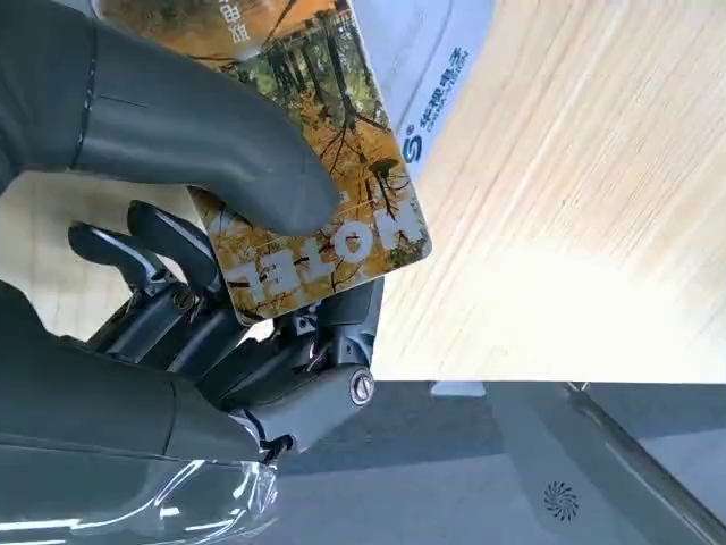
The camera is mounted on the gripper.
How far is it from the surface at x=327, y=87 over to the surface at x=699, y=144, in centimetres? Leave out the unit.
22.8
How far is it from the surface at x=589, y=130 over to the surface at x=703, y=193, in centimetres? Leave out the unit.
12.4
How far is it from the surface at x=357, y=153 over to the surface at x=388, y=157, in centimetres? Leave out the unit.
0.7
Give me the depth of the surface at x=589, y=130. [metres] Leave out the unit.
0.211
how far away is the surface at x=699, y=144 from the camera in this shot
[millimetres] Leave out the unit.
258
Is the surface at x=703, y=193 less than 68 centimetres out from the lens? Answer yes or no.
Yes
